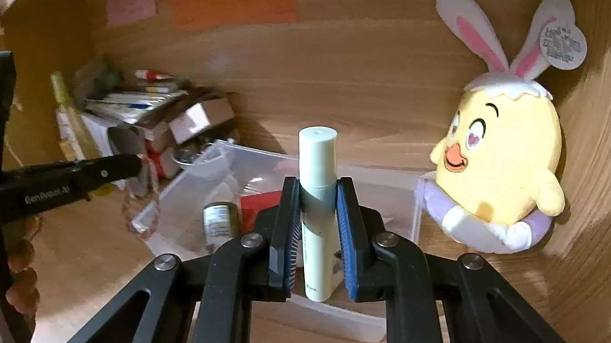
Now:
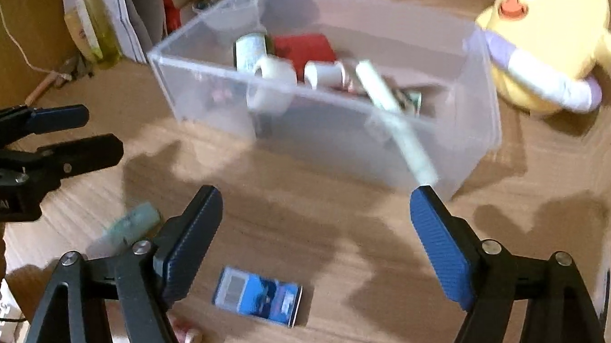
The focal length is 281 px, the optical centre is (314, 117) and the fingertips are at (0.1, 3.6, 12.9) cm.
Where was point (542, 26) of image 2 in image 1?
[482, 178]
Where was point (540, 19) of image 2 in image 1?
[480, 171]
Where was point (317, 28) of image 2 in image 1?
[279, 185]
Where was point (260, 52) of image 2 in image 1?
[224, 222]
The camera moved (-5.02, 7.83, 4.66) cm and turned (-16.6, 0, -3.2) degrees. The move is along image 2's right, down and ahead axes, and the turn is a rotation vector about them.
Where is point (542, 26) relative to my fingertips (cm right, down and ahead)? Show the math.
In image 1: (482, 178)
Lens distortion: too large to triangulate
Depth ≈ 17.0 cm
Right of the camera ≈ 19.5 cm
Down from the camera ≈ -7.8 cm
From the fingertips = (right, down, depth) - fingertips = (19.5, -7.8, 17.0) - (0.1, 3.6, 12.9) = (19.4, -11.4, 4.1) cm
Would the fingertips close on that exact spot? no
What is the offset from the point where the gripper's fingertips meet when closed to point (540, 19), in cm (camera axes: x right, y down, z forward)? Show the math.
In image 1: (480, 171)
Lens distortion: too large to triangulate
Depth ≈ 17.1 cm
Right of the camera ≈ 19.5 cm
Down from the camera ≈ -8.5 cm
From the fingertips = (right, down, depth) - fingertips = (19.5, -8.5, 17.1) - (0.1, 3.6, 12.9) = (19.4, -12.1, 4.2) cm
Would the fingertips close on that exact spot? no
